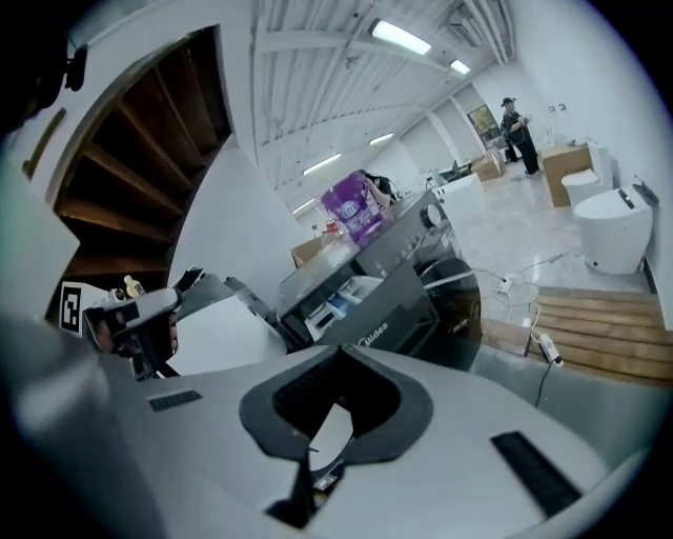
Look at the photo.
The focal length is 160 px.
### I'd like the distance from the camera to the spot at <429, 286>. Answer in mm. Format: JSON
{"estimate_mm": 364}

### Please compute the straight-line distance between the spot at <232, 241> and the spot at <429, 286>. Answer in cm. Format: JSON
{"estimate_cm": 167.8}

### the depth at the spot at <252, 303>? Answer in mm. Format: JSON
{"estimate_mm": 1149}

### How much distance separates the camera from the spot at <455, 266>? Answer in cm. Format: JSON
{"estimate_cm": 41.3}

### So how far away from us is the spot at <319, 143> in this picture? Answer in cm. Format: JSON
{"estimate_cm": 300.8}

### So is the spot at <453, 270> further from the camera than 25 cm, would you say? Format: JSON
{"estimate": true}

